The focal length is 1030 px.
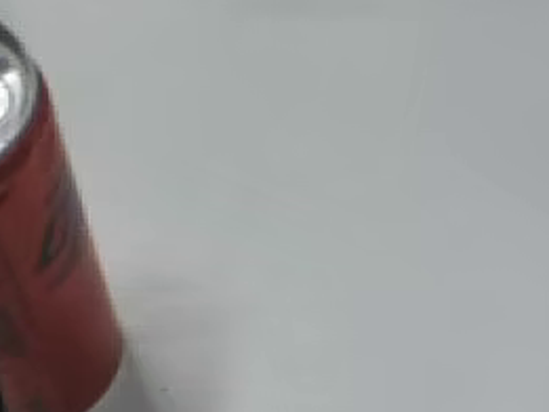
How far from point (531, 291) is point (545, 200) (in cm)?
3.9

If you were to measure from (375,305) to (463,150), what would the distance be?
0.249 feet

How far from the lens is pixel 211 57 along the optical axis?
41.6 cm

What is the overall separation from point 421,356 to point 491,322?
0.03m

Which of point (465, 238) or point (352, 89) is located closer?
point (465, 238)

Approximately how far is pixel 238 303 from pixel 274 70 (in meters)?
0.10

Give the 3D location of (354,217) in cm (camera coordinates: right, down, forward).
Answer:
(2.9, 0.4, 37.3)

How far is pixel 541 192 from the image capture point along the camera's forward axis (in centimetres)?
37.8

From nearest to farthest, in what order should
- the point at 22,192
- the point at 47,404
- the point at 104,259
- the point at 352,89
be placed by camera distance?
the point at 22,192
the point at 47,404
the point at 104,259
the point at 352,89

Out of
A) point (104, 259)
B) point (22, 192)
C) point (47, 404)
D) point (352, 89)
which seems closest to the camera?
point (22, 192)

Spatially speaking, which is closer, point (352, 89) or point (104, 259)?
point (104, 259)

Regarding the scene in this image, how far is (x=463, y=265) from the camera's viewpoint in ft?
1.19

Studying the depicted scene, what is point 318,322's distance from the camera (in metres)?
0.35

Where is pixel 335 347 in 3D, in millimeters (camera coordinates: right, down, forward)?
(20, 48, 344)

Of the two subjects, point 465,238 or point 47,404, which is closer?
point 47,404

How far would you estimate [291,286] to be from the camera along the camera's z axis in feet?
1.17

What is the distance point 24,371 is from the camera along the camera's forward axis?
291mm

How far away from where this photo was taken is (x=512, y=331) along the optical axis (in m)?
0.35

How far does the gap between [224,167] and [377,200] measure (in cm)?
5.9

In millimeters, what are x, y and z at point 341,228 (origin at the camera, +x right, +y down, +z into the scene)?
(24, 8, 370)

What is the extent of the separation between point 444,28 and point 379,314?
0.448 ft

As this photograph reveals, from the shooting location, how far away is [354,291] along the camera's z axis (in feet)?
1.17

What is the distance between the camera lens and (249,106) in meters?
0.40
